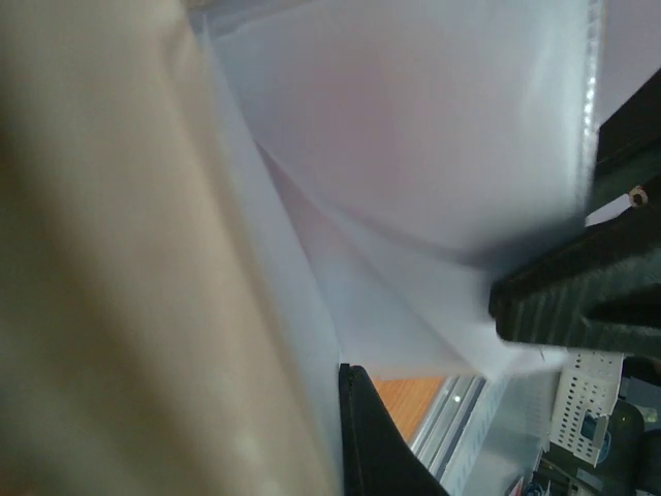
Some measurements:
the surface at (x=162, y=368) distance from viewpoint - 8.3 centimetres
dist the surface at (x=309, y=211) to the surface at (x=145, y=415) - 5.5 centimetres
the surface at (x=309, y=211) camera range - 8.9 centimetres
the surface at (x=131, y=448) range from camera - 8.4 centimetres
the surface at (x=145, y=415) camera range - 8.4 centimetres
